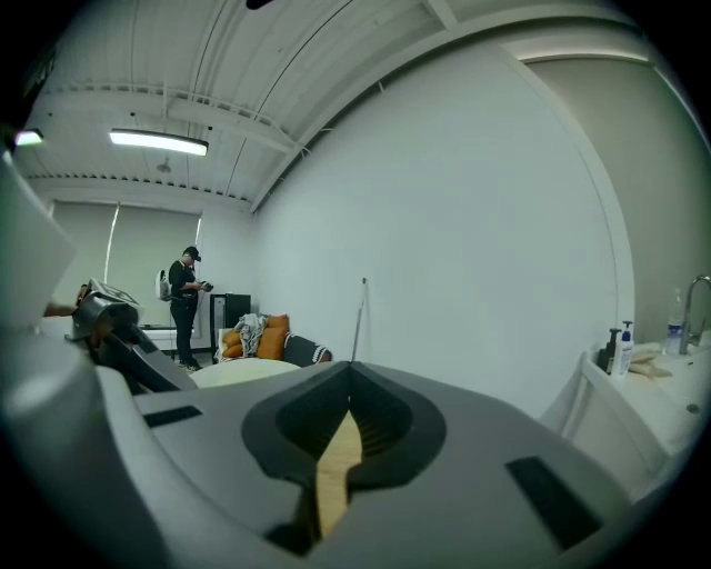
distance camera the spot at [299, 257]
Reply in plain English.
I'd say 1.54 metres.
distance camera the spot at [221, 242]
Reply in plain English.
I'd say 2.48 metres.
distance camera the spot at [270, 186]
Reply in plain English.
I'd say 2.17 metres.
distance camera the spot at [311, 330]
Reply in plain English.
I'd say 1.34 metres.
